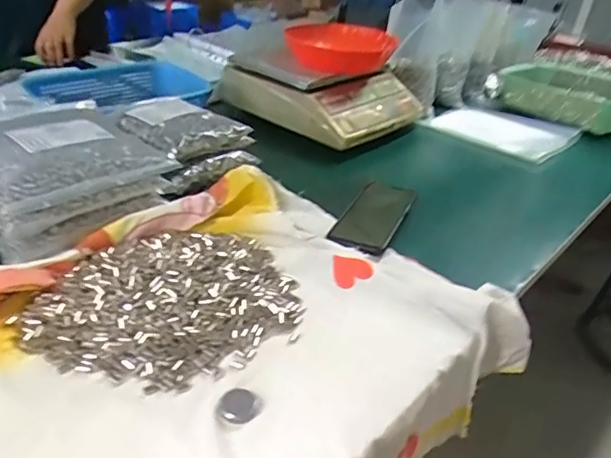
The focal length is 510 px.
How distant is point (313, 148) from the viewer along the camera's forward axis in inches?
34.78

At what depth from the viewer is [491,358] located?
1.810ft

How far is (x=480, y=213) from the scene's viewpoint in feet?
3.823

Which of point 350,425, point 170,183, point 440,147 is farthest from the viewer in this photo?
point 440,147

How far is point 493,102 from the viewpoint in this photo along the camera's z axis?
1115 millimetres

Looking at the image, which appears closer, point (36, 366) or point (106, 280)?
point (36, 366)

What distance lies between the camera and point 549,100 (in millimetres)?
1048

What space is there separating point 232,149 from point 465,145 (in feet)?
1.565

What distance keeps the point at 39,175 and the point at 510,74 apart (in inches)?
36.61

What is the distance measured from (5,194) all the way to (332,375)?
0.363 metres

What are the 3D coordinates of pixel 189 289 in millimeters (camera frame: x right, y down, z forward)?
(-116, 60, 507)

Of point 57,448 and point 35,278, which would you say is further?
point 35,278

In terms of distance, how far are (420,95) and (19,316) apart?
79.3cm

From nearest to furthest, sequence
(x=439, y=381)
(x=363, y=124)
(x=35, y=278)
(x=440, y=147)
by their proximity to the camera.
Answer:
(x=439, y=381) → (x=35, y=278) → (x=363, y=124) → (x=440, y=147)

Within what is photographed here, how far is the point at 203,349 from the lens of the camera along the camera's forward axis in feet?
1.510

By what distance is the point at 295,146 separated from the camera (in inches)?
35.85

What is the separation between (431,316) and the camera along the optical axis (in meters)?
0.514

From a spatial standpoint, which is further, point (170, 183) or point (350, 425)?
point (170, 183)

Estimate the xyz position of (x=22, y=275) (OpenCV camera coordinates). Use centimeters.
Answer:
(-27.4, 4.5, 49.1)

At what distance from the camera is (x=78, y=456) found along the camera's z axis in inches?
14.56

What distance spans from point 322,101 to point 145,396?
0.588 metres

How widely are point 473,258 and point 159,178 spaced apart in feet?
3.161

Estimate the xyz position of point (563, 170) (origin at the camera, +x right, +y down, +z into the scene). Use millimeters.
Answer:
(520, -117, 1019)
